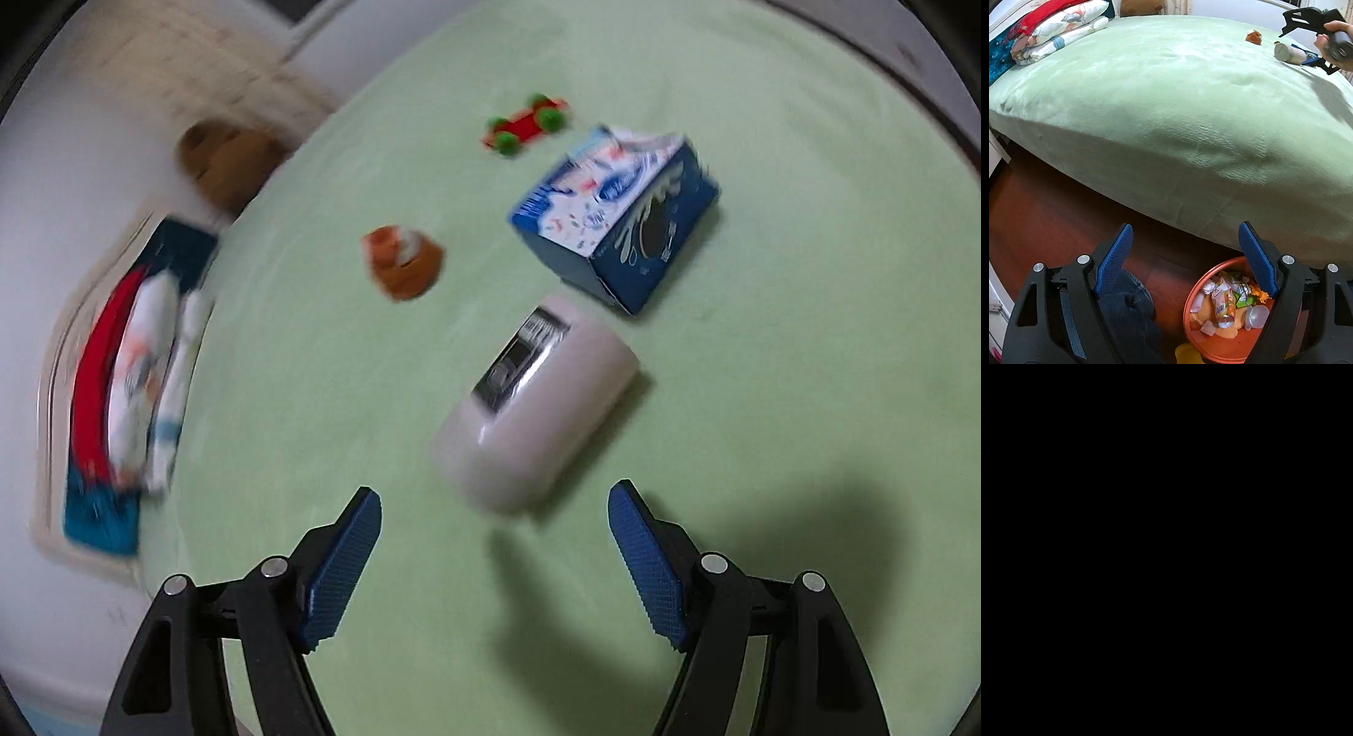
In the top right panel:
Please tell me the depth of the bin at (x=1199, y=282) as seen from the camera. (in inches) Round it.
It's 10 inches away.
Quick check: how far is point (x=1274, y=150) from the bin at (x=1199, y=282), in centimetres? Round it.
Somewhere around 25 centimetres.
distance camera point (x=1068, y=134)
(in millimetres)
About 215 millimetres.
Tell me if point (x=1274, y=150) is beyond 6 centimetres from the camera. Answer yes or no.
Yes
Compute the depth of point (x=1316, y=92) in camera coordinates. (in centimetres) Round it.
About 16 centimetres.
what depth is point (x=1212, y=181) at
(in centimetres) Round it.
I'd estimate 17 centimetres.
